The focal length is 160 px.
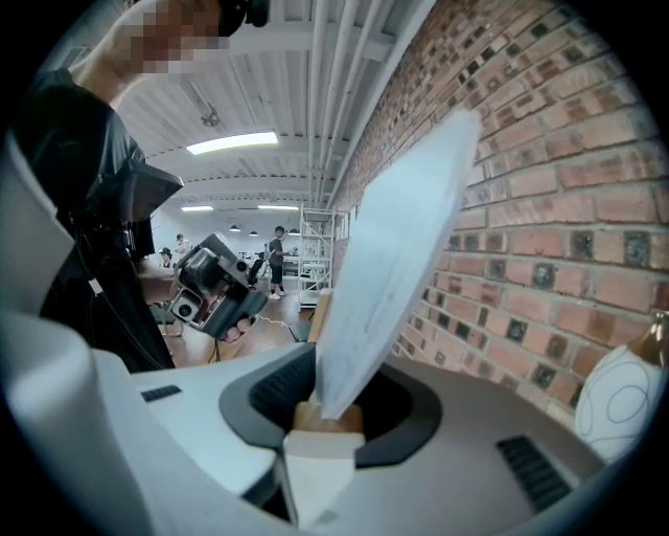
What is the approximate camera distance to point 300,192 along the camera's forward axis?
3771mm

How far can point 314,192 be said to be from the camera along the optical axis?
3626 mm

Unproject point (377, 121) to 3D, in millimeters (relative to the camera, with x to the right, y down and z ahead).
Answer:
(334, -1067, 916)

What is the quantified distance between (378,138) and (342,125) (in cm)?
138.3

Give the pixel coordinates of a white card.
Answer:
[390,261]

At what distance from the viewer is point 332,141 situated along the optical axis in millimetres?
1650

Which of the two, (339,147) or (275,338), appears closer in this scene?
(275,338)

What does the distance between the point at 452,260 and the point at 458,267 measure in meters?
0.03

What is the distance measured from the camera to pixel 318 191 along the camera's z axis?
351.2cm

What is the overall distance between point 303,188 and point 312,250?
170.0 cm

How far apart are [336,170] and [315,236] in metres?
1.43

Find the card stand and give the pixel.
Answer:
(325, 420)

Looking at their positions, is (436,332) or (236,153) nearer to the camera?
(436,332)

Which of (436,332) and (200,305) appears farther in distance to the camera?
(436,332)

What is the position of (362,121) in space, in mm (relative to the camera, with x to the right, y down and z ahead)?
(288, -1413, 1232)

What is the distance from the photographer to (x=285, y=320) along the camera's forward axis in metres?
2.42

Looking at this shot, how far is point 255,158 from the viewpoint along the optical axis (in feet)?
8.80

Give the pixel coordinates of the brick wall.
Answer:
(545,209)

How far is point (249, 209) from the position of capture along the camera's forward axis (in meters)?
4.19

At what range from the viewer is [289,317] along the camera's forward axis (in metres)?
2.56
